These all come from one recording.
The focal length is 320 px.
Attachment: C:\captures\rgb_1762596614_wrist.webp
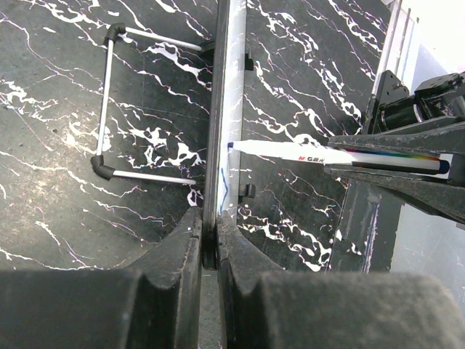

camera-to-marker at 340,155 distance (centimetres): 18
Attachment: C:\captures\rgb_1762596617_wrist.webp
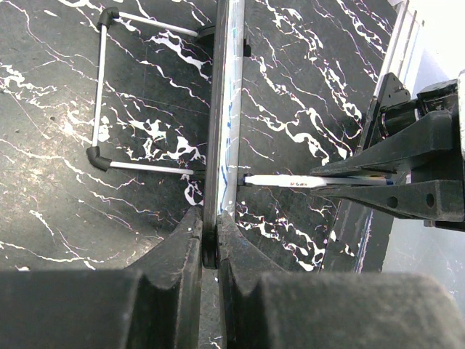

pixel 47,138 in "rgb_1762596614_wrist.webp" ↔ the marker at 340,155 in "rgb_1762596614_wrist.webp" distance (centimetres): 24
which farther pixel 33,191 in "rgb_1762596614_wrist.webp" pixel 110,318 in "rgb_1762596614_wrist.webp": pixel 33,191 in "rgb_1762596614_wrist.webp"
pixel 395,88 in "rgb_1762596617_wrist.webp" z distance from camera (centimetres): 55
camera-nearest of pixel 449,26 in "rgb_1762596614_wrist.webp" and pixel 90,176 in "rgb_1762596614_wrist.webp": pixel 90,176 in "rgb_1762596614_wrist.webp"
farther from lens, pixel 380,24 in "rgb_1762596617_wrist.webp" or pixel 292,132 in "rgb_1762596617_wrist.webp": pixel 380,24 in "rgb_1762596617_wrist.webp"
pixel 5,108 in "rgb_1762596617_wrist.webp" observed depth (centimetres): 25
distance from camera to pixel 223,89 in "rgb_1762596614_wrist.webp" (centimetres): 14
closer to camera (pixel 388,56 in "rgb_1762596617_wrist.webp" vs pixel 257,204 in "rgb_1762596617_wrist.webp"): pixel 257,204 in "rgb_1762596617_wrist.webp"
